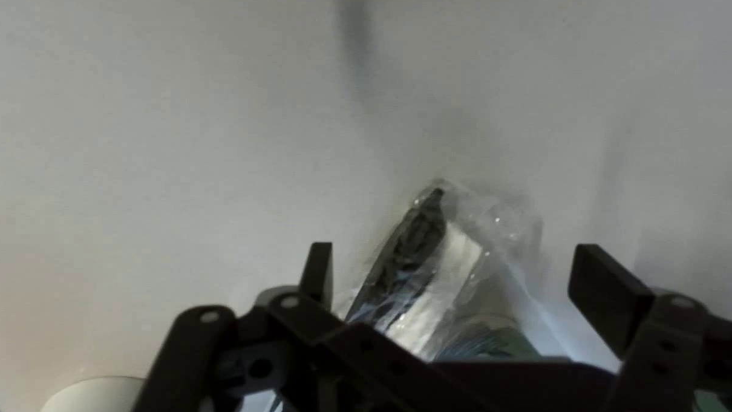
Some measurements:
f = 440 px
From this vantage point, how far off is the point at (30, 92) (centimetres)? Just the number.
14.6
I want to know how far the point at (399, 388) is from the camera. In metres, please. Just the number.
0.078
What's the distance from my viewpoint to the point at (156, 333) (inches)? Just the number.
8.0
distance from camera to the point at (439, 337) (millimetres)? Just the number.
224
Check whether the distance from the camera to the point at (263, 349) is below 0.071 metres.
no
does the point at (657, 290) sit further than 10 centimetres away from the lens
yes
